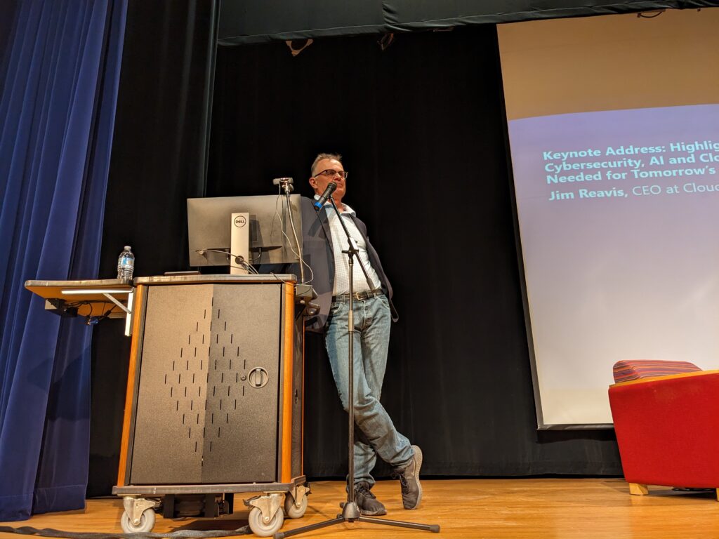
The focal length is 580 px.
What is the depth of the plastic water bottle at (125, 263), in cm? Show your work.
Edge pixels: (127, 245), (124, 281)
Physical size across the line of sight ≈ 15.6 cm
Apparent size = √((127 − 124)² + (281 − 245)²) = 36 px
Distance = focal length × physical size / apparent size = 580 × 15.6 / 36 = 251.3 cm
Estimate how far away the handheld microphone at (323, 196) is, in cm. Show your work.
Edge pixels: (335, 183), (315, 209)
Physical size across the line of sight ≈ 12.2 cm
Apparent size = √((335 − 315)² + (209 − 183)²) = 33 px
Distance = focal length × physical size / apparent size = 580 × 12.2 / 33 = 214.4 cm
